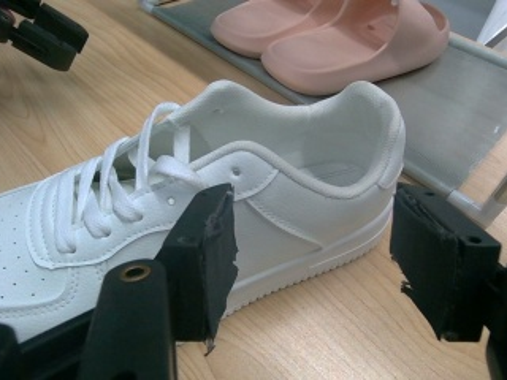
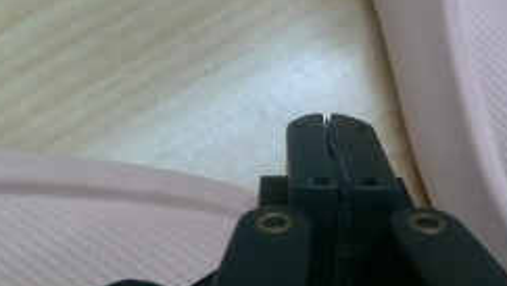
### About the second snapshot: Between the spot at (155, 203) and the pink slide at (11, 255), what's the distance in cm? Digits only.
3.2

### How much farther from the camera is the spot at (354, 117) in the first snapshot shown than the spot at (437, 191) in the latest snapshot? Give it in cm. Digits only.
8.1

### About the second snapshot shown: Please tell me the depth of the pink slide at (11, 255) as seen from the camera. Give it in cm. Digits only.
10.2

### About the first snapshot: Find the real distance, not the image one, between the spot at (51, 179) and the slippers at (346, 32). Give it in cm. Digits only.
33.2

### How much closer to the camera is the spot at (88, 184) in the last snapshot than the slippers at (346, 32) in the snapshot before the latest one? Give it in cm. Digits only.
26.4

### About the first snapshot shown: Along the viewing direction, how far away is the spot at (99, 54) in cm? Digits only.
39.5

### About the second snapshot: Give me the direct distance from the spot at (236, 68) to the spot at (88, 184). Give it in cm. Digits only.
5.6

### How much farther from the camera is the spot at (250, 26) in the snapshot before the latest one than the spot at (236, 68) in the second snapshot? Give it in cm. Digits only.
23.6

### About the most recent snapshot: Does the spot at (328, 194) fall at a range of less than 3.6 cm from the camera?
no

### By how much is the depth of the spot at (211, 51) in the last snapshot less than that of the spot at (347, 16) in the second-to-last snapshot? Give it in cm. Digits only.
24.1

